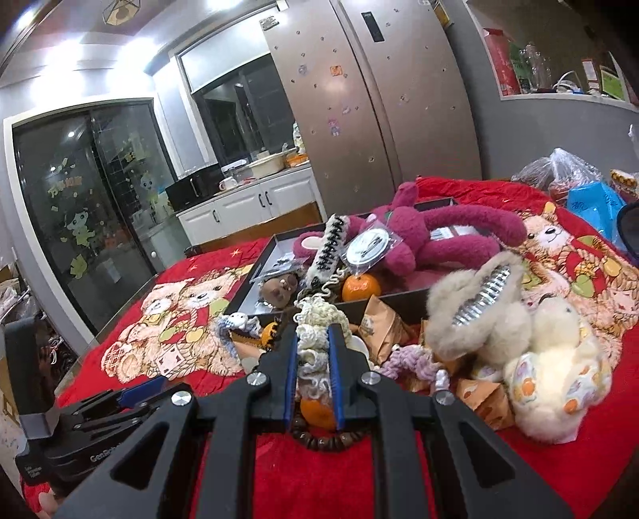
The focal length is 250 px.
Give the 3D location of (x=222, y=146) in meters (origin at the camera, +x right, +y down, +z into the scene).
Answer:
(-0.872, -1.156, 2.043)

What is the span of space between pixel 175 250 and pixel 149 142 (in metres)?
1.131

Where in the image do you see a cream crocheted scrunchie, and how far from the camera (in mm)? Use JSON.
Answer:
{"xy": [315, 335], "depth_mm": 110}

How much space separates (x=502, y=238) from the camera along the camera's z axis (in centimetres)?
21.7

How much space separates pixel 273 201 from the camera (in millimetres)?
1747

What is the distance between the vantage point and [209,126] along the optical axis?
193.2 cm

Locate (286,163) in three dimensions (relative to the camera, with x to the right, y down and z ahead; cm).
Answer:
(-21.1, -81.1, 180.6)

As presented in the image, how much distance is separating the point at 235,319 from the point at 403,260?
175mm

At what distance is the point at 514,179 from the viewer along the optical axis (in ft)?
1.467

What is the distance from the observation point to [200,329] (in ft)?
1.042

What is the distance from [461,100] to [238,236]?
3.975 ft

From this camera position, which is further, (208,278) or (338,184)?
(338,184)

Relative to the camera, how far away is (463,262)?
22.3 cm

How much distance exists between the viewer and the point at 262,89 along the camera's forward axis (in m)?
1.696

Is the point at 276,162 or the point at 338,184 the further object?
the point at 276,162

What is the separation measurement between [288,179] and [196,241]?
1.043 m

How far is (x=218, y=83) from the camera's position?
5.500ft

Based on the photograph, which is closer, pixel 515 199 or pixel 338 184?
pixel 515 199
